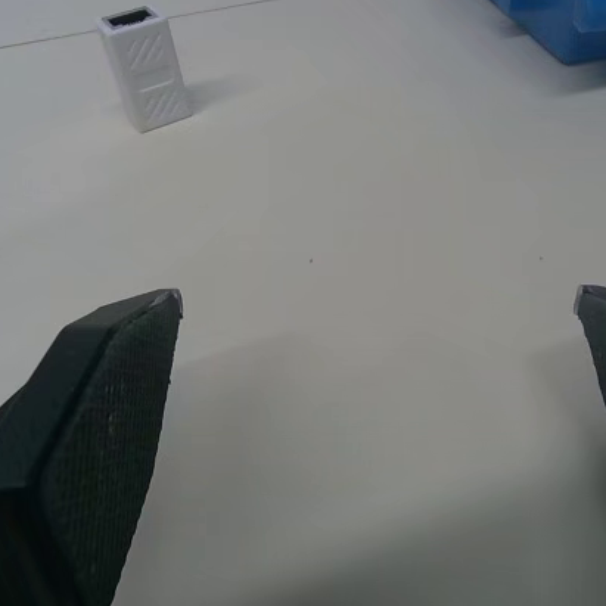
Check whether the width of the coupler is under 0.04 m.
Options: Yes | No
Answer: Yes
Looking at this photo, what's the depth of the coupler?
Options: 0.04 m | 0.19 m | 0.09 m | 0.02 m
Answer: 0.19 m
longest dimension the coupler
Options: 0.02 m | 0.14 m | 0.07 m | 0.04 m
Answer: 0.04 m
